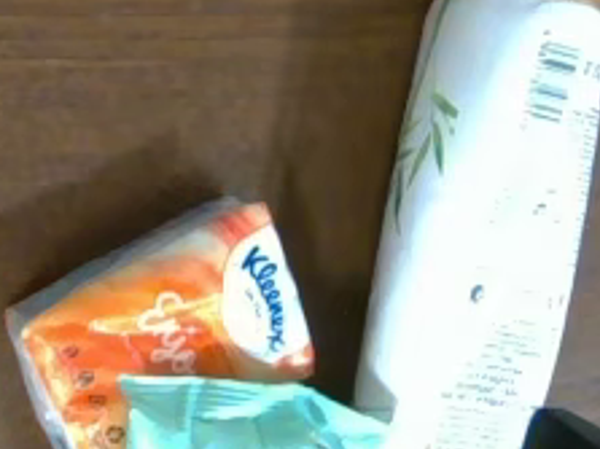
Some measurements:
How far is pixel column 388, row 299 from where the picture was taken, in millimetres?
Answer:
266 mm.
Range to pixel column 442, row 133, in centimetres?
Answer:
26 cm.
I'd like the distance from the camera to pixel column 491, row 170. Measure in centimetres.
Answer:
26 cm.
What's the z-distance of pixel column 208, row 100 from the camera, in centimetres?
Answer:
26 cm.
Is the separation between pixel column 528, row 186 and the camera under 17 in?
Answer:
Yes.
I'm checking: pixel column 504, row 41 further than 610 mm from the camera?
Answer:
No.
